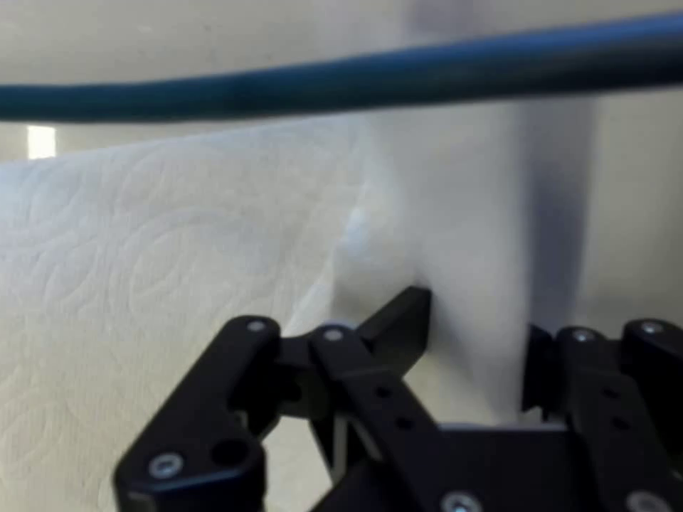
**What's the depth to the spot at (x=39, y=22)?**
The depth is 15.5 cm.

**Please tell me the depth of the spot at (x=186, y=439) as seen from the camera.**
Estimated at 8.9 cm.

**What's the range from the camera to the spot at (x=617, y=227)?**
About 16.4 cm.

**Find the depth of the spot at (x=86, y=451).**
It's roughly 18.4 cm from the lens.

